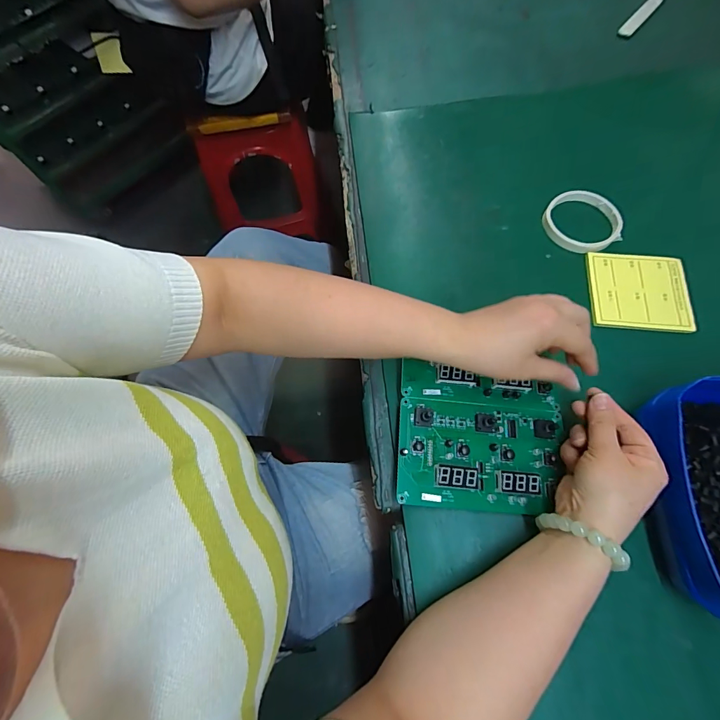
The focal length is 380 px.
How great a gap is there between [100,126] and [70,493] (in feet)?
4.71

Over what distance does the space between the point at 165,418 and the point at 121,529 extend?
0.07 meters

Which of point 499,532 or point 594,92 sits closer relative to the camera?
point 499,532

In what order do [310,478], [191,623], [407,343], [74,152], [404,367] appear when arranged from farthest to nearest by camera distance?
[74,152] → [310,478] → [404,367] → [407,343] → [191,623]

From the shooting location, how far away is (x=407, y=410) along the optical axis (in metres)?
0.38

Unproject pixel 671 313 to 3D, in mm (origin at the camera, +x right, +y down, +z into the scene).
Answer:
(355, -53, 433)

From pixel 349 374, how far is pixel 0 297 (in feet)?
3.08

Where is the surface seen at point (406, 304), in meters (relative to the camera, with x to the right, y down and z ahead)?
(0.040, -0.048, 0.325)

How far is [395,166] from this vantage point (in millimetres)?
524

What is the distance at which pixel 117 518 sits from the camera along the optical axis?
0.20m

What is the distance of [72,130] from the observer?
1.16 metres

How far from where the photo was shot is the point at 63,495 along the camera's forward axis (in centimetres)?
17.8

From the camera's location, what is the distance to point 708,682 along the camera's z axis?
32.0 cm

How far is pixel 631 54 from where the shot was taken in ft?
1.97

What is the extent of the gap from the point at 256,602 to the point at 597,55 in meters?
0.85

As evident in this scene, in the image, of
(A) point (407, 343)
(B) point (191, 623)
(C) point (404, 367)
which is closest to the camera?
(B) point (191, 623)

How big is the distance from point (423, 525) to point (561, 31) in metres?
0.80

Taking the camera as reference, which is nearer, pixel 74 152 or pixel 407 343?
pixel 407 343

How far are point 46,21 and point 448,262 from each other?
4.086ft

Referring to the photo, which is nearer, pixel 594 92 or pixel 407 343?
pixel 407 343

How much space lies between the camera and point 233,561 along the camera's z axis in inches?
9.34

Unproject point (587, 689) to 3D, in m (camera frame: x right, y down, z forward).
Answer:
(0.191, 0.277, 0.319)

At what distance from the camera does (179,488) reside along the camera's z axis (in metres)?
0.23
